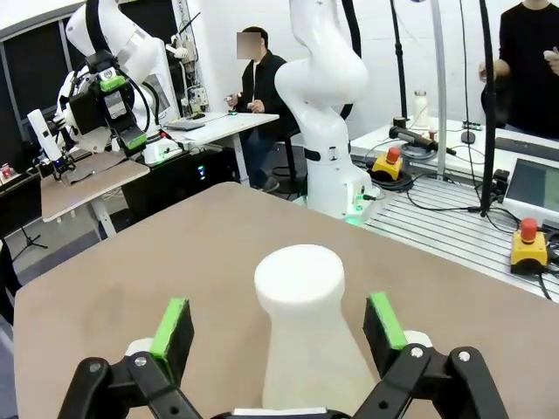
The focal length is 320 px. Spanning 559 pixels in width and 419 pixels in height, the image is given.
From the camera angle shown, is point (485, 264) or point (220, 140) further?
point (220, 140)

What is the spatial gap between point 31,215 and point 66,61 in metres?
2.191

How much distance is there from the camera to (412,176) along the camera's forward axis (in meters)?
0.953

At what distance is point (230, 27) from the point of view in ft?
11.916

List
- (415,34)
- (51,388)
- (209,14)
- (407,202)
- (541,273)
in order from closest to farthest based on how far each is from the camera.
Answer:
(51,388), (541,273), (407,202), (415,34), (209,14)

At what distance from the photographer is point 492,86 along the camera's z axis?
0.487 metres

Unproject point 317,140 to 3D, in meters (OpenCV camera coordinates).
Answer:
(0.092, -0.176, 0.718)

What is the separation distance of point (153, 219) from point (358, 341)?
53.7cm

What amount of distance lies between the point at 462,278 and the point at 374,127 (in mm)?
2804

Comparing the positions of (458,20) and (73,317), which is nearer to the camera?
(73,317)

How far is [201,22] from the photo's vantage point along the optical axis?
3.957m

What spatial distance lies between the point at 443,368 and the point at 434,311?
0.902 feet

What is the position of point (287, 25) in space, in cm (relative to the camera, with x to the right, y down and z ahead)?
(10.8, -207.9, 303.5)

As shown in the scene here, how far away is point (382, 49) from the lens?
240.6 cm

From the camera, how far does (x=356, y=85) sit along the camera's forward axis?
1.997 feet

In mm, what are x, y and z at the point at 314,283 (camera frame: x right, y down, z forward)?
(20, 36, 167)

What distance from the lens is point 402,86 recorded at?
132.1 centimetres

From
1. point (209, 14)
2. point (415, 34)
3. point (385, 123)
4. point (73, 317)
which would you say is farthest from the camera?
point (209, 14)

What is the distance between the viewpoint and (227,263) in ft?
1.605

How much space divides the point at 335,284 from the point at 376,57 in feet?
9.411

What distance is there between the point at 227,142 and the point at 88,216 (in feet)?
7.781

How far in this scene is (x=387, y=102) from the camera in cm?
265.8

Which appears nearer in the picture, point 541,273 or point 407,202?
point 541,273
